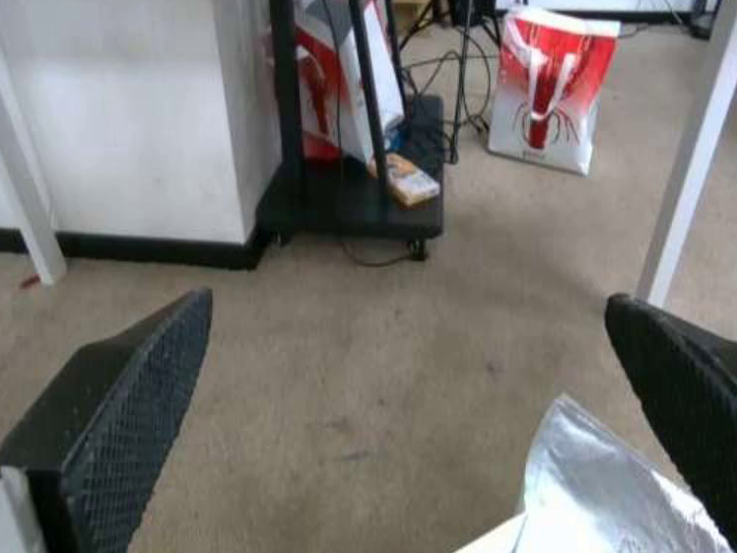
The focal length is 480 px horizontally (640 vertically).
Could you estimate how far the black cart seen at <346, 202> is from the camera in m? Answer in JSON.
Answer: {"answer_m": 1.068}
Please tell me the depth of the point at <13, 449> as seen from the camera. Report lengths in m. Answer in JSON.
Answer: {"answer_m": 0.067}
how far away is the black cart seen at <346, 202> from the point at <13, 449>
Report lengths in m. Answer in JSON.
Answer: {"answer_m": 1.011}
